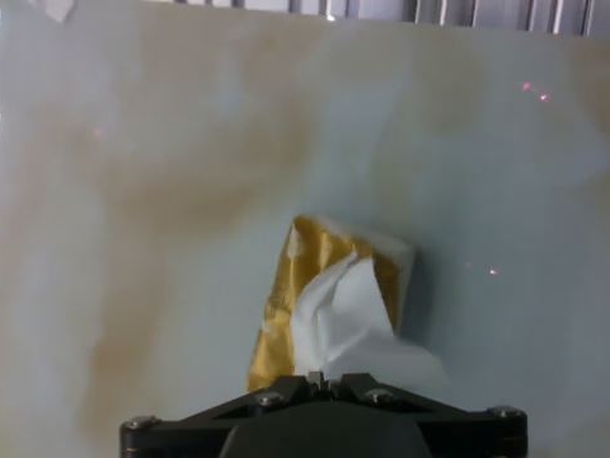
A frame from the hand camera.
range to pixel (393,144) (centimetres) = 44
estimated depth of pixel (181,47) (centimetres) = 44
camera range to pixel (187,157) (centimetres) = 45
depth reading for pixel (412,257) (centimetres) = 44
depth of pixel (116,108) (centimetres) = 45
